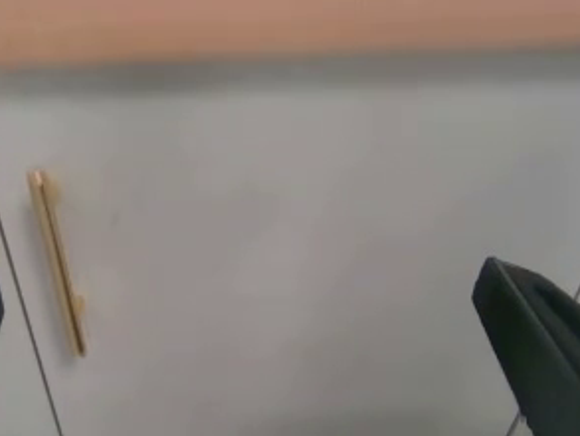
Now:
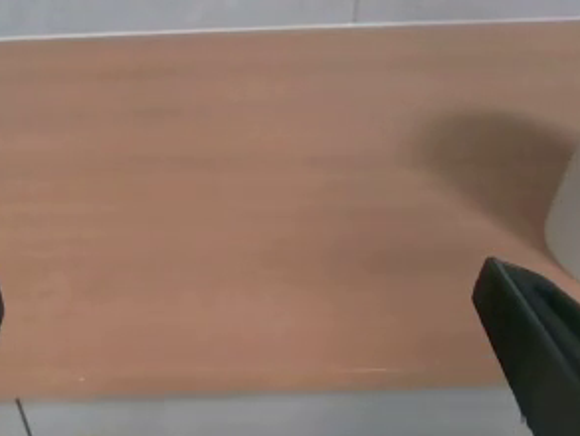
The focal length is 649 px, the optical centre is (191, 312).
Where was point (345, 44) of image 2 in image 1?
out of view
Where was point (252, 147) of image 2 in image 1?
out of view
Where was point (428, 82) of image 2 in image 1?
out of view
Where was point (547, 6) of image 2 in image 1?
out of view
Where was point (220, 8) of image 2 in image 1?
out of view
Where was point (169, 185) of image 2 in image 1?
out of view
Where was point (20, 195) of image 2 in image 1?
out of view
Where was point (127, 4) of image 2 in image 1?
out of view
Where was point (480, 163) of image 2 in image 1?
out of view
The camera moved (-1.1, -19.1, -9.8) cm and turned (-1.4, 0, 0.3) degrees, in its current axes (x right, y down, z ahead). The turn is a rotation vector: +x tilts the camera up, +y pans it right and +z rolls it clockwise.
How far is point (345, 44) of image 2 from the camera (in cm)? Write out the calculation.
Match in image 1: out of view, so can't triangulate
Estimated depth ~ 79.9 cm
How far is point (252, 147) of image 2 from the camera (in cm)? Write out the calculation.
Match in image 1: out of view, so can't triangulate
Estimated depth ~ 60.8 cm
